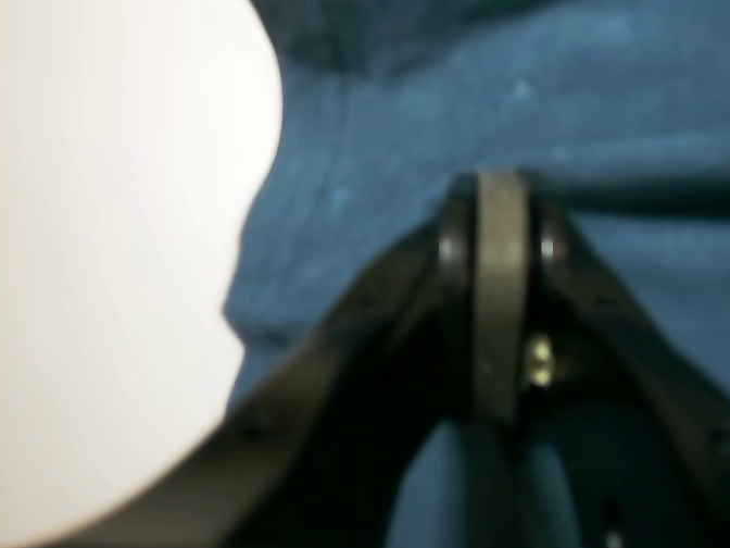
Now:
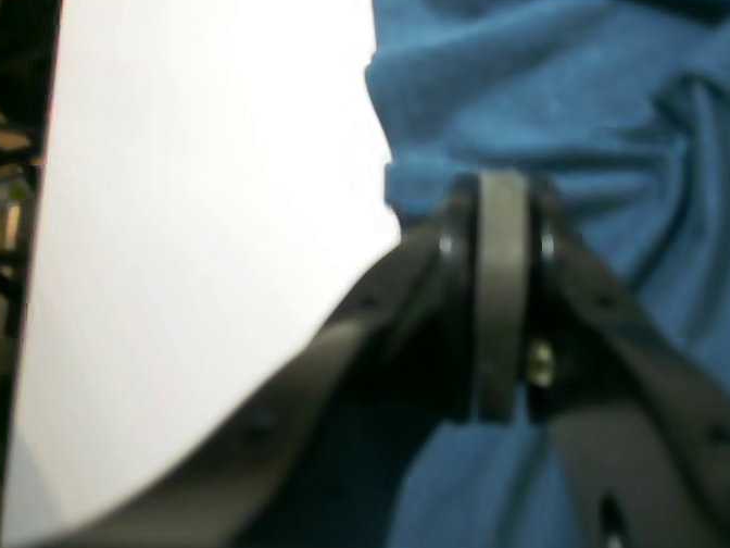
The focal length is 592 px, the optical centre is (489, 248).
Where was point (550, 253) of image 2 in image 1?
on the gripper
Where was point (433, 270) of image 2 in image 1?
on the gripper
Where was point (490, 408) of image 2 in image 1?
on the gripper
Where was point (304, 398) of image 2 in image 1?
on the gripper
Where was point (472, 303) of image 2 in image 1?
on the gripper
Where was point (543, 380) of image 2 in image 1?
on the gripper
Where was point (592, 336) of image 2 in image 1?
on the gripper
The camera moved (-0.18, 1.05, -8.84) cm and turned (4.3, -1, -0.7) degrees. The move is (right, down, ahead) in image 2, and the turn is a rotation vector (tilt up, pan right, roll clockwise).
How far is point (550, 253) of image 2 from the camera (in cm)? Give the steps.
In image 1: it moves with the camera, so can't triangulate
Depth by eye ≈ 9.5 cm
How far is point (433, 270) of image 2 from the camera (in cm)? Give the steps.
In image 1: it moves with the camera, so can't triangulate
Depth by eye ≈ 9.5 cm
